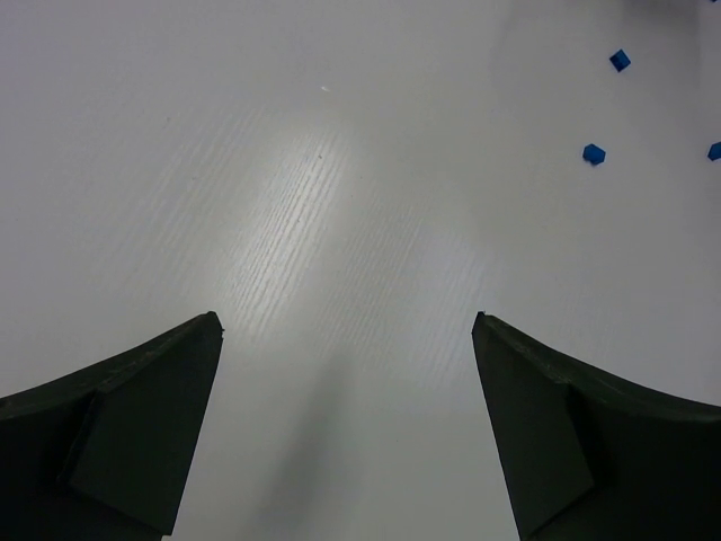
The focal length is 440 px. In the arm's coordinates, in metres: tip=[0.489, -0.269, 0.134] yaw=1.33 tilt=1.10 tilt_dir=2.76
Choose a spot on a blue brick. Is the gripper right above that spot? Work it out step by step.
Blue brick: pixel (620, 61)
Where the gripper would land: (298, 343)
Offset right in the image ≈ 0.276 m
Offset up in the image ≈ 0.247 m
Image right, in the arm's axes = (cos(yaw), sin(yaw)) = (cos(1.33), sin(1.33)) = (0.238, 0.971)
Image up, in the arm's axes = (-sin(yaw), cos(yaw)) = (-0.971, 0.238)
Move = offset right · image right + offset up · image up = 0.276 · (0.238, 0.971) + 0.247 · (-0.971, 0.238) = (-0.174, 0.327) m
Target = tip + move = (0.489, -0.269) + (-0.174, 0.327) = (0.315, 0.058) m
Distance to move = √((-0.174)² + 0.327²) = 0.370 m
Lined up (within 0.02 m)? 0.370 ≥ 0.02, so no
